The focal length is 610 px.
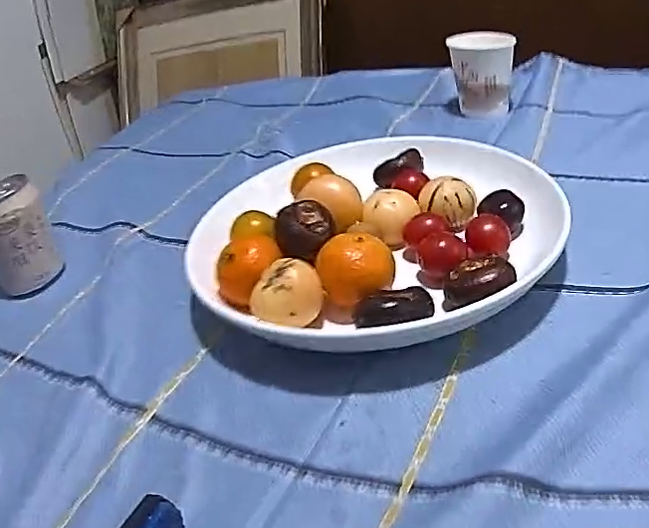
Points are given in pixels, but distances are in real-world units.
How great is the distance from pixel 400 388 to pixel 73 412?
0.651ft

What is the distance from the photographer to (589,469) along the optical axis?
0.25 m

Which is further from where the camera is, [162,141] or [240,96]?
[240,96]

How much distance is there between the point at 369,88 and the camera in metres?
0.76

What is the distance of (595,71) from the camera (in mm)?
711

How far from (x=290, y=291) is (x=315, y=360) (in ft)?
0.15

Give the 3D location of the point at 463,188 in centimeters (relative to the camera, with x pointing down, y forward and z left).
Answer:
(-5.3, 41.9, -9.5)

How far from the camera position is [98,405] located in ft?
1.15

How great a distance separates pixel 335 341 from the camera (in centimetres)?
31.1

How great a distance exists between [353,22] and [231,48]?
13.10 inches

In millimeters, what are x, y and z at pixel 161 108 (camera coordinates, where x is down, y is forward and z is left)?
(-227, 855, 241)

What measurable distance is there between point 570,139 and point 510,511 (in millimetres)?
422

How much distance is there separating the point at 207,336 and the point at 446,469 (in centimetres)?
18.7

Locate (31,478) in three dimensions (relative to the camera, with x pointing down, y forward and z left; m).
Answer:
(0.114, 0.305, 0.171)

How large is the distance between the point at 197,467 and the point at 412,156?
0.940ft

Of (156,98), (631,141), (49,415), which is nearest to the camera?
(49,415)

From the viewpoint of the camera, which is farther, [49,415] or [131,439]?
[49,415]

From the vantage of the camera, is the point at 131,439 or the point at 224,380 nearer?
the point at 131,439

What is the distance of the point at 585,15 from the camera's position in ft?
4.15

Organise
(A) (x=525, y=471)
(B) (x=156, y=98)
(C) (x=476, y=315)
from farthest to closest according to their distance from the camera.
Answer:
(B) (x=156, y=98) > (C) (x=476, y=315) > (A) (x=525, y=471)

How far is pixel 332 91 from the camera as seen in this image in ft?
2.54

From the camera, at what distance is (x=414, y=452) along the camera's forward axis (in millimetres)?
281

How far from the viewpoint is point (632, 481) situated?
0.23 meters
